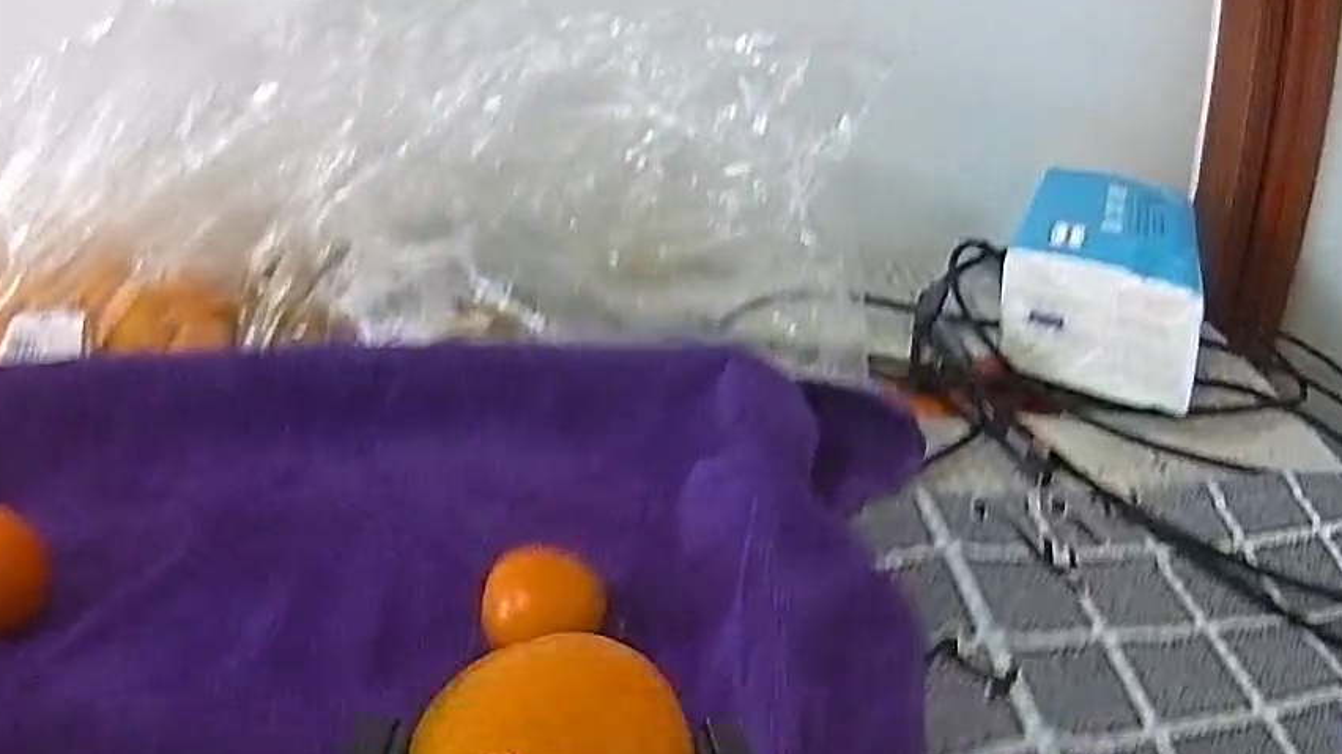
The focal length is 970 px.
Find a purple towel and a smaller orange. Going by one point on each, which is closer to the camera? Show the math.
Purple towel: pixel (273, 531), depth ≈ 31.6 cm
Smaller orange: pixel (544, 589), depth ≈ 25.2 cm
Comparison: 25.2 < 31.6
Answer: smaller orange
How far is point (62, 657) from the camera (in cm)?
27.3
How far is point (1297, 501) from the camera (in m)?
0.297
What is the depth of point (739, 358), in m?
0.324
